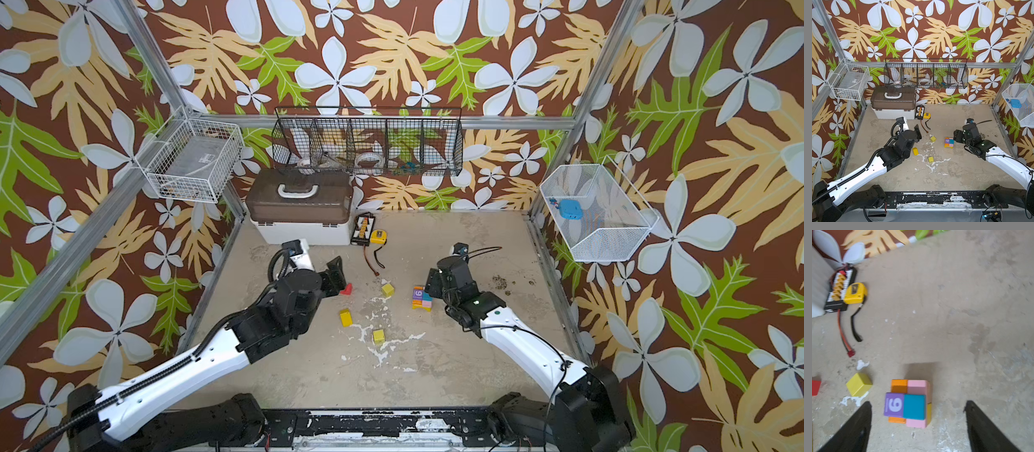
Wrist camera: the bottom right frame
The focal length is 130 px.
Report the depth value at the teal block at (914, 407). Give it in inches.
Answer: about 7.1 in
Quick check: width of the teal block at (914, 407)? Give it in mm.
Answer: about 31 mm
